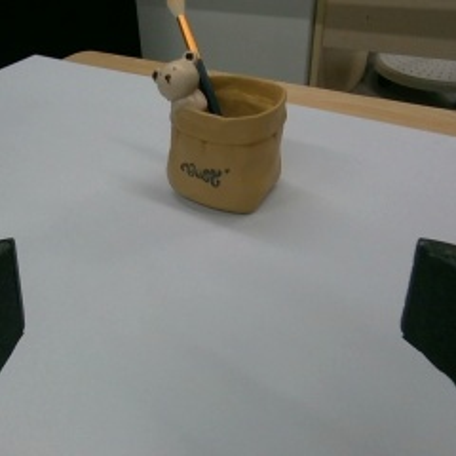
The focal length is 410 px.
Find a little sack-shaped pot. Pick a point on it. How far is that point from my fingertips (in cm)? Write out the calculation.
Where the fingertips would meet: pixel (206, 251), depth ≈ 11.2 cm
Little sack-shaped pot: pixel (223, 166), depth ≈ 27.4 cm
Ahead = object depth − fingertip depth = 27.4 − 11.2 = 16.2 cm
Right of the fingertips ≈ 2.4 cm
Down from the fingertips ≈ -4.7 cm
Distance = √(ahead² + right² + down²) = √(16.2² + 2.4² + (-4.7)²) = 17.0 cm
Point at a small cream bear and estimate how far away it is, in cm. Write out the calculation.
Pixel: (175, 78)
Edge pixels: (173, 61), (183, 107)
Apparent size = √((183 − 173)² + (107 − 61)²) = 47 px
True size ≈ 2.9 cm
Distance from the camera = focal length × true size / apparent size = 410 × 2.9 / 47 = 25.3 cm
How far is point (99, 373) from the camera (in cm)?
21.2
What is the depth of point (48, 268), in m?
0.28
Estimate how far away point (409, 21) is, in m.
1.21
